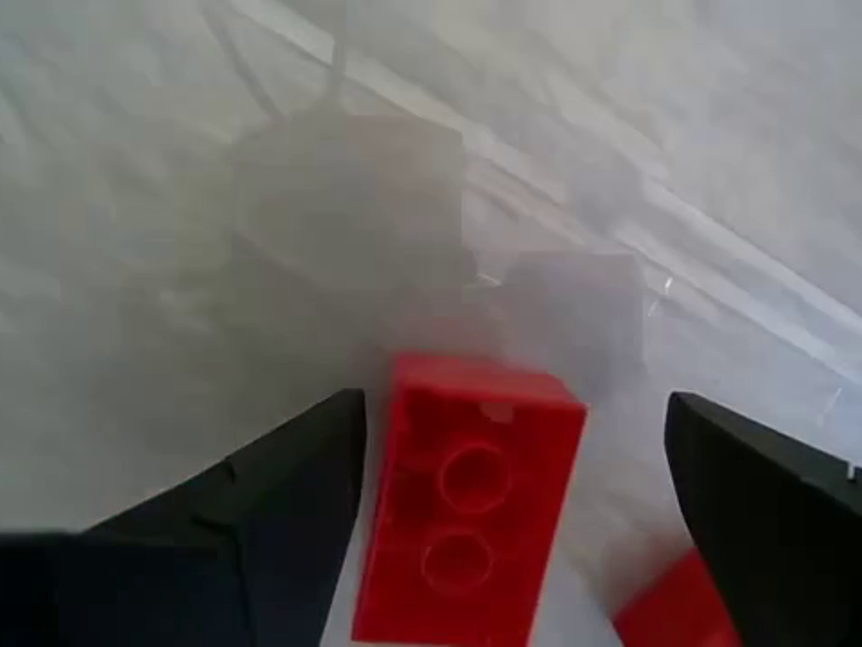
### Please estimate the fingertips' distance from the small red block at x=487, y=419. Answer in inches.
0.5 inches

